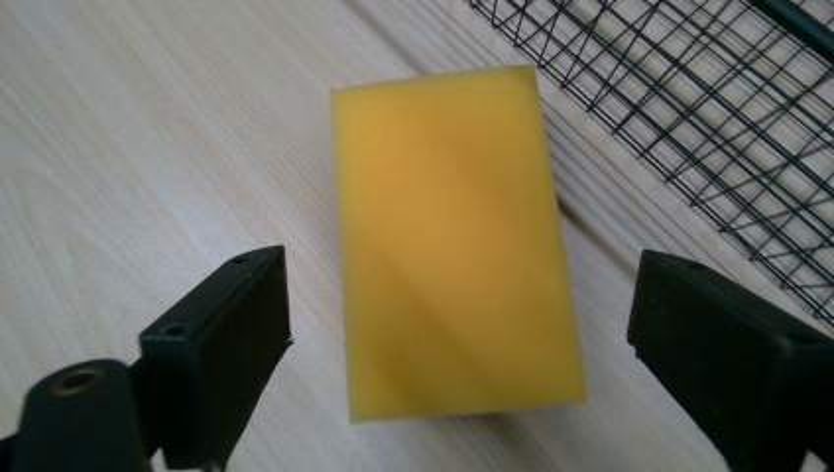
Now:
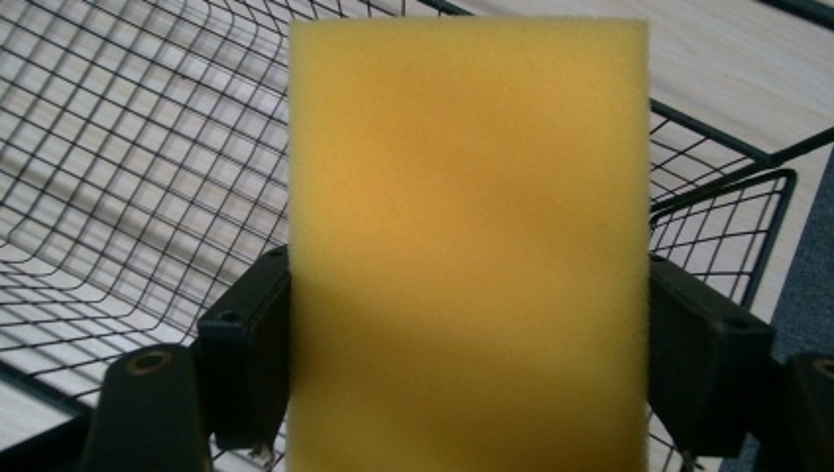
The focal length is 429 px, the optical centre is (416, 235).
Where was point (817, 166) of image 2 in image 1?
out of view
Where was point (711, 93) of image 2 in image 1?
out of view
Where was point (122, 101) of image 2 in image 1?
out of view
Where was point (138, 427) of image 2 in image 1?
on the gripper
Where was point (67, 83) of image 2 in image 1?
out of view
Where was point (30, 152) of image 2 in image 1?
out of view
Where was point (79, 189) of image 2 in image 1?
out of view
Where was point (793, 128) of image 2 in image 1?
out of view
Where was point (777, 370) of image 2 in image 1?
on the gripper
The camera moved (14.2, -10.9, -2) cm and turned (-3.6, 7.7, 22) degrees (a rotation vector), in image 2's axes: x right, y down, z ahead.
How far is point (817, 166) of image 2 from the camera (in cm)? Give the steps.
Match in image 1: out of view, so can't triangulate
Estimated depth ≈ 19.7 cm
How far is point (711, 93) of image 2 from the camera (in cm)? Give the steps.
Match in image 1: out of view, so can't triangulate
Estimated depth ≈ 20.1 cm
